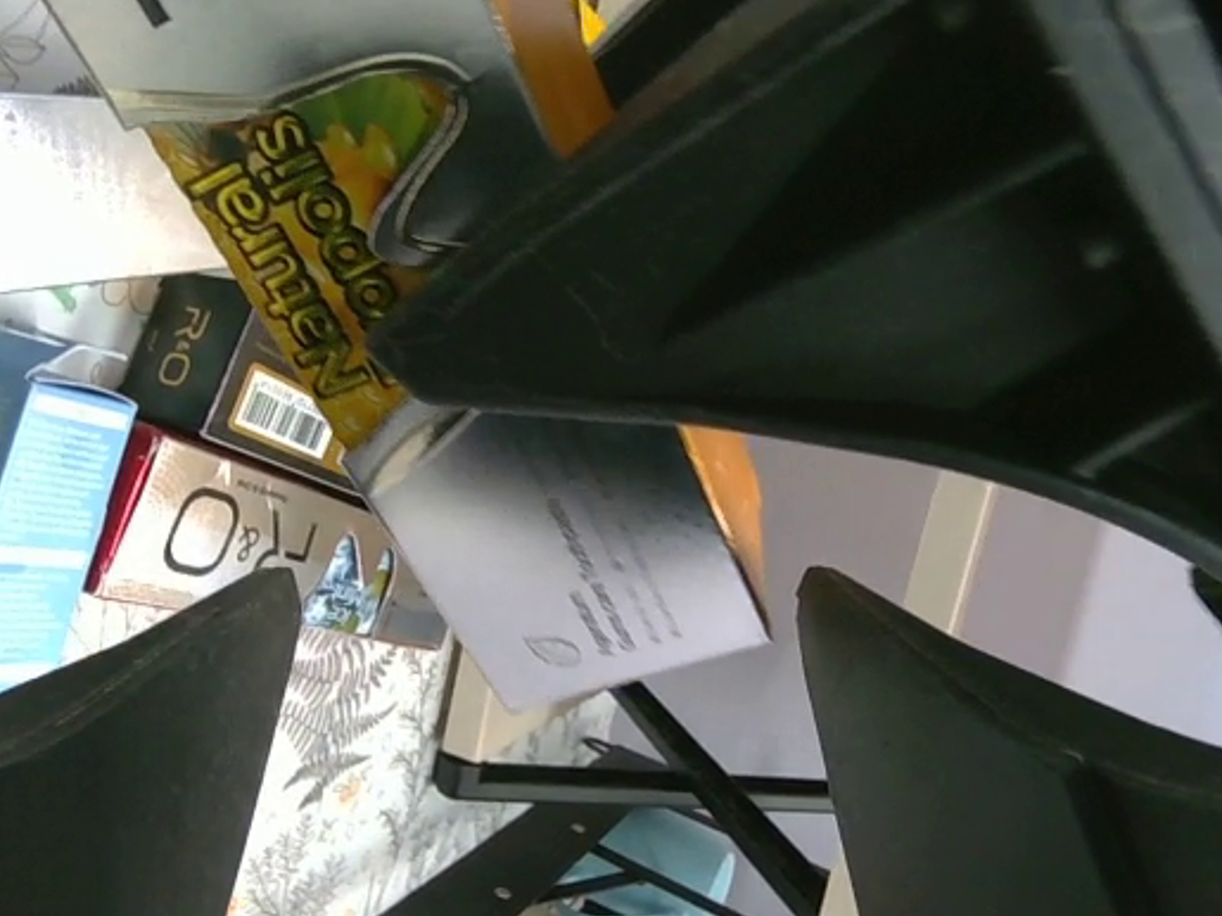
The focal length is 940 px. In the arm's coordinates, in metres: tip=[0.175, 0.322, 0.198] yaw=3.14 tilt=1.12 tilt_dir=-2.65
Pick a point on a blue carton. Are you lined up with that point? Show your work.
Blue carton: pixel (15, 449)
Going straight down, the gripper lands at: (542, 581)
Gap right in the image ~ 0.002 m
Gap up in the image ~ -0.009 m (measured in the arm's xy plane; from this camera angle, the point appears above the landing spot)
Image right, in the arm's axes = (cos(yaw), sin(yaw)) = (cos(3.14), sin(3.14)) = (-1.000, 0.002)
Image up, in the arm's axes = (-sin(yaw), cos(yaw)) = (-0.002, -1.000)
Move = gap right * image right + gap up * image up = 0.002 * (-1.000, 0.002) + (-0.009) * (-0.002, -1.000) = (-0.002, 0.009) m
New position = tip + move = (0.175, 0.322) + (-0.002, 0.009) = (0.173, 0.331) m
Distance to move = sqrt((-0.002)**2 + 0.009**2) = 0.009 m
Lined up (within 0.02 m)? 0.009 < 0.02, so yes
